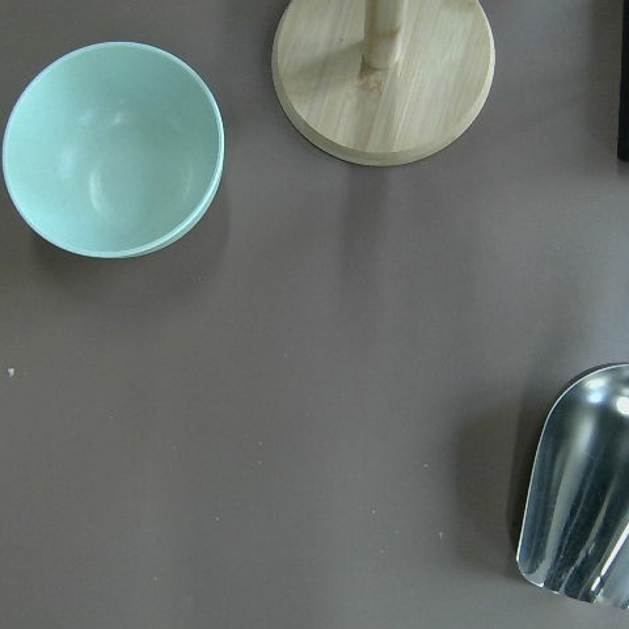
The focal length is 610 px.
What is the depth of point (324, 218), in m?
0.406
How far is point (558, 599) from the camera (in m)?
0.366
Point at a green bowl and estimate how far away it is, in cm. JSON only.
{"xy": [114, 138], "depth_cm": 40.8}
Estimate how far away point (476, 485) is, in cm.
37.8
